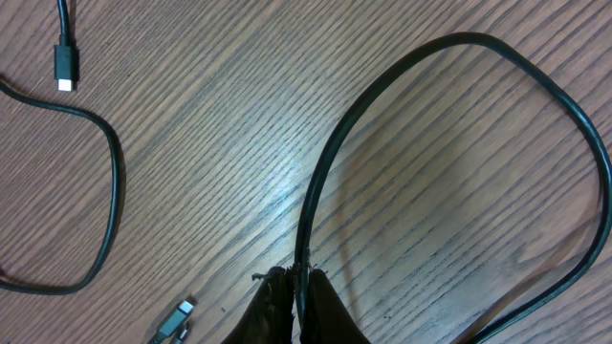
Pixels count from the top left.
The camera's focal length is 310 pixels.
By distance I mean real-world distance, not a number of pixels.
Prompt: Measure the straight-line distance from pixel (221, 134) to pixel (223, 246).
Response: roughly 72 mm

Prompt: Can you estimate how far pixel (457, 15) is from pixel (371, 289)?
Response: roughly 169 mm

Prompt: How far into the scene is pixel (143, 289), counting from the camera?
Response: roughly 208 mm

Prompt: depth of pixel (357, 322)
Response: roughly 192 mm

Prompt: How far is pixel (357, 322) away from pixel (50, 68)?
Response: roughly 265 mm

